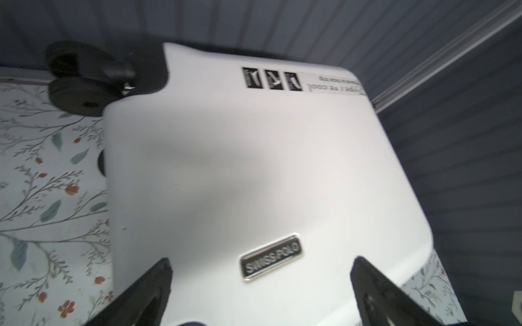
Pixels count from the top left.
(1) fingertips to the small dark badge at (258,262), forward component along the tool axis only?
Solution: Around 1.3 inches
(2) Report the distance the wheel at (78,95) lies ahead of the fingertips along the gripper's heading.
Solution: Around 4.5 inches
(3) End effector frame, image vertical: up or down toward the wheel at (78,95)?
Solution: Up
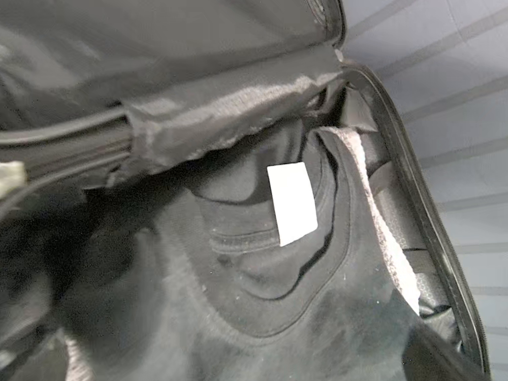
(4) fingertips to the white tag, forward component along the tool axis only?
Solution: Around 4.9 inches
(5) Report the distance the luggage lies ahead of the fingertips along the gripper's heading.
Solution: Around 4.3 inches
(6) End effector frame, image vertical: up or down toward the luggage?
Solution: Up
